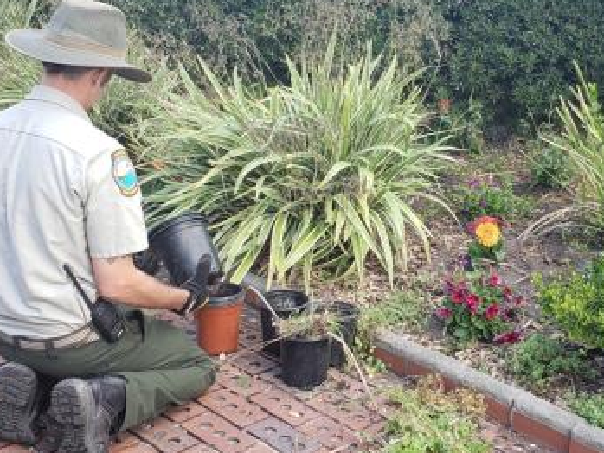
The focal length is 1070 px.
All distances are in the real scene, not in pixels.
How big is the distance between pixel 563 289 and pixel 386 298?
0.98 m

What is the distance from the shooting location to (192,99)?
20.4ft

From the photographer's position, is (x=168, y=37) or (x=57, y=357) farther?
(x=168, y=37)

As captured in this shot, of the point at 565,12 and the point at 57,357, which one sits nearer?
the point at 57,357

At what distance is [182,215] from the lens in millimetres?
4353

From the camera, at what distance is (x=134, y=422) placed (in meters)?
3.84

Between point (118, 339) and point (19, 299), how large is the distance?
37cm

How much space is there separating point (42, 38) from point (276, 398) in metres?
1.61

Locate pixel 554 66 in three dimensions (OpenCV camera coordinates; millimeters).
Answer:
(1654, -1050, 6899)

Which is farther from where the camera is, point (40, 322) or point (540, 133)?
point (540, 133)

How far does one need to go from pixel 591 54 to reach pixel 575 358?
3134mm

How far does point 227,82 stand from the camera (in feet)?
25.4

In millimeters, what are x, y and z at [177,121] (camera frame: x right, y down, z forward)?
(-679, -576, 5970)

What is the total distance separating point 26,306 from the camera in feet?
12.2

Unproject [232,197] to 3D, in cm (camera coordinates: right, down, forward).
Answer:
(-35, -15, 549)

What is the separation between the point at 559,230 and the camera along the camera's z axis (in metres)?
5.68

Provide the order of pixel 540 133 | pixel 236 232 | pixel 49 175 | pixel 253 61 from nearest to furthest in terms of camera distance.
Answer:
pixel 49 175
pixel 236 232
pixel 540 133
pixel 253 61

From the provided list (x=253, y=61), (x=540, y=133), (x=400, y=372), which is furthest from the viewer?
(x=253, y=61)

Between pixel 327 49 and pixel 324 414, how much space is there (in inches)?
114

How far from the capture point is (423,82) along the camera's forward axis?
7.18 meters

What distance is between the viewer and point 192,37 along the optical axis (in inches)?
324

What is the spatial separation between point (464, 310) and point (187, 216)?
122 centimetres

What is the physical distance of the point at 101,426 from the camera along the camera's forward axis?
3.67 meters
